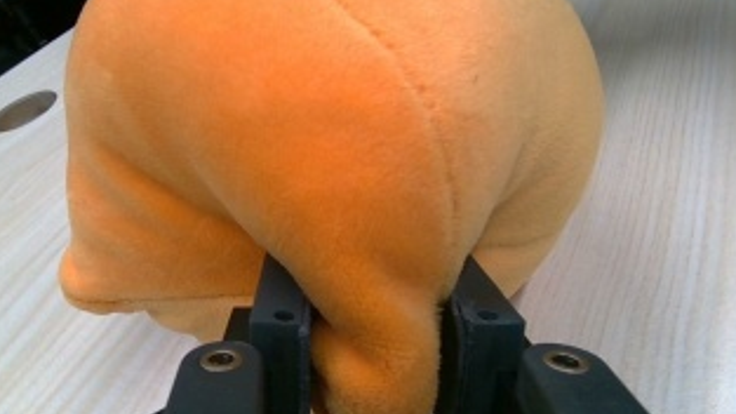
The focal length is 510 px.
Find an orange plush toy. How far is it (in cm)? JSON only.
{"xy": [339, 121], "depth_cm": 7.1}
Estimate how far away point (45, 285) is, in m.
0.21
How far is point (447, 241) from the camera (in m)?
0.08
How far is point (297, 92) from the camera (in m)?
0.07
